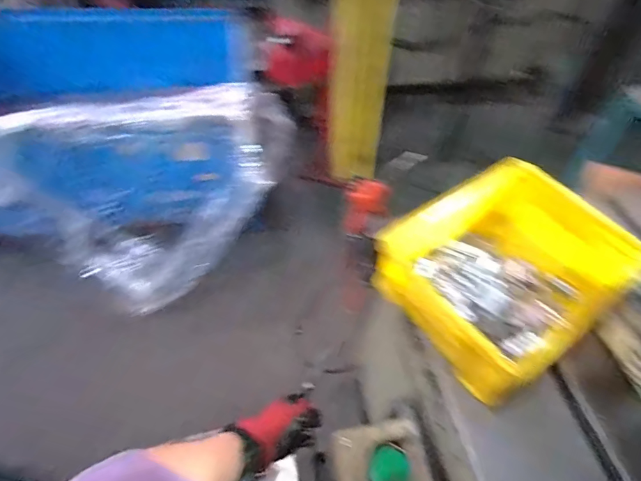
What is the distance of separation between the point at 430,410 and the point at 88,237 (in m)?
1.651

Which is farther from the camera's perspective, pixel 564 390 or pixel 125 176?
pixel 125 176

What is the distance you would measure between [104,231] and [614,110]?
2.157 meters

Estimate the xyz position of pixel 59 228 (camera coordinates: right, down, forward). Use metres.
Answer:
(-1.084, -0.048, 1.758)

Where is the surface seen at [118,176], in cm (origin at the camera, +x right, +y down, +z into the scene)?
(-81.1, -25.8, 168.3)

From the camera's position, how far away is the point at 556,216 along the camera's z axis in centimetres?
67.1

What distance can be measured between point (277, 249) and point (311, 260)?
6.38 inches

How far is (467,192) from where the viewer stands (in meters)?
0.658

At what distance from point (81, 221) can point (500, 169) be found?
170.1cm

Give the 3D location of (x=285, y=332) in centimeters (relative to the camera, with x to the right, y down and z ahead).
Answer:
(-15.8, 42.3, 185.9)

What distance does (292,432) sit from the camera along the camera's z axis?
554 millimetres

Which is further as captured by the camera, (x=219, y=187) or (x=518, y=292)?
(x=219, y=187)

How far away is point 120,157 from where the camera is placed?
64.42 inches

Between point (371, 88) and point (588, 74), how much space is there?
229.4 cm

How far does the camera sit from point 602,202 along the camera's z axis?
1.022 m

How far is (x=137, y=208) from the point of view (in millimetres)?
1761

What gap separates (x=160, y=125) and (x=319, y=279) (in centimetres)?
90.4

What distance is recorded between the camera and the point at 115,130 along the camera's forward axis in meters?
1.553

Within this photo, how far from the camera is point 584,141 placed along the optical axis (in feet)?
5.338

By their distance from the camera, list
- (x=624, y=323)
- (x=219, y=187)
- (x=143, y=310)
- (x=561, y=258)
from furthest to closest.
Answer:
(x=143, y=310), (x=219, y=187), (x=561, y=258), (x=624, y=323)

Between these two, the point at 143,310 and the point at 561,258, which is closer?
the point at 561,258

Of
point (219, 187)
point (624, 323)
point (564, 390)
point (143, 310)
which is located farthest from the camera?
point (143, 310)

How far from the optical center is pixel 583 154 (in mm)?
1628
